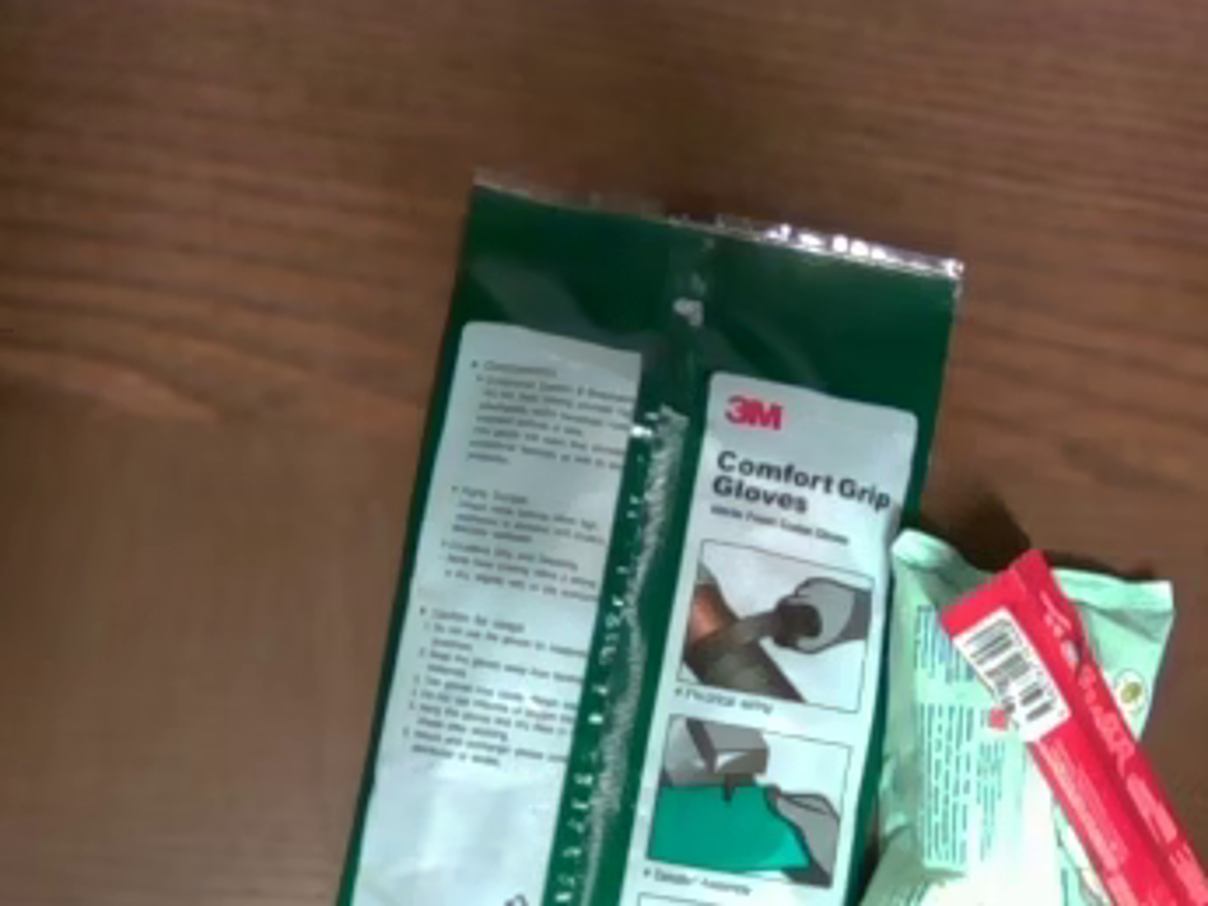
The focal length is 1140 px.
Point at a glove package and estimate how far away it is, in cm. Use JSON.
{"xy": [642, 690], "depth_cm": 30.1}
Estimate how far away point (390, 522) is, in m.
0.311
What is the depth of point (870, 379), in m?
0.318
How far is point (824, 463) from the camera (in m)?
0.312
